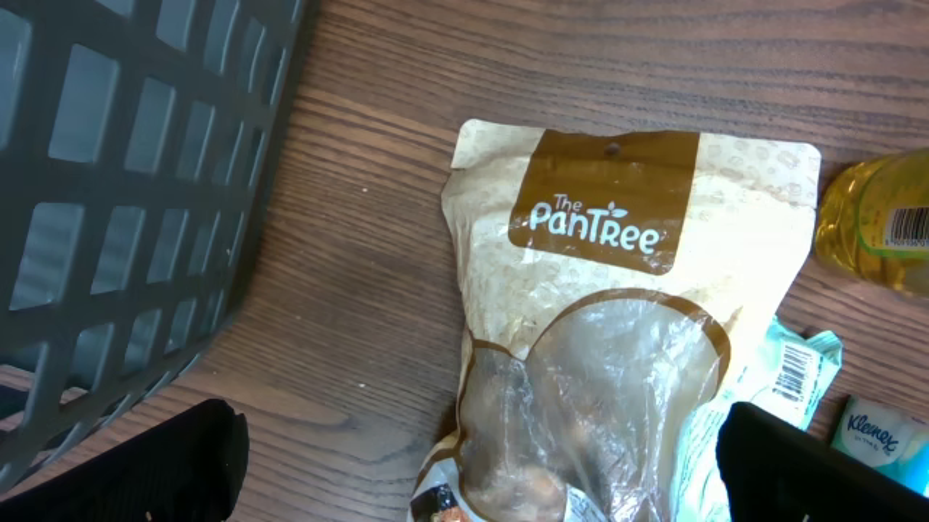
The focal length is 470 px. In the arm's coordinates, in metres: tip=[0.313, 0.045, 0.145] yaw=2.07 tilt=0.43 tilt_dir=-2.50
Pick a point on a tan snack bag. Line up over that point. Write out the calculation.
Tan snack bag: pixel (633, 234)
Where the gripper would land: (481, 331)
Offset right in the image ≈ 0.062 m
Offset up in the image ≈ 0.043 m
Image right, in the arm's axes = (cos(yaw), sin(yaw)) = (cos(2.07), sin(2.07)) = (-0.479, 0.878)
Image up, in the arm's axes = (-sin(yaw), cos(yaw)) = (-0.878, -0.479)
Move = offset right × image right + offset up × image up = 0.062 × (-0.479, 0.878) + 0.043 × (-0.878, -0.479) = (-0.067, 0.034) m
New position = tip + move = (0.313, 0.045) + (-0.067, 0.034) = (0.246, 0.079) m
Length of the move = √((-0.067)² + 0.034²) = 0.075 m
Lined up before the move (within 0.02 m)? 0.075 ≥ 0.02, so no
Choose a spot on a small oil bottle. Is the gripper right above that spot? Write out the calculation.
Small oil bottle: pixel (873, 232)
Where the gripper would land: (481, 331)
Offset right in the image ≈ 0.167 m
Offset up in the image ≈ 0.045 m
Image right, in the arm's axes = (cos(yaw), sin(yaw)) = (cos(2.07), sin(2.07)) = (-0.479, 0.878)
Image up, in the arm's axes = (-sin(yaw), cos(yaw)) = (-0.878, -0.479)
Move = offset right × image right + offset up × image up = 0.167 × (-0.479, 0.878) + 0.045 × (-0.878, -0.479) = (-0.120, 0.125) m
New position = tip + move = (0.313, 0.045) + (-0.120, 0.125) = (0.193, 0.170) m
Length of the move = √((-0.120)² + 0.125²) = 0.173 m
Lined up (within 0.02 m)? 0.173 ≥ 0.02, so no
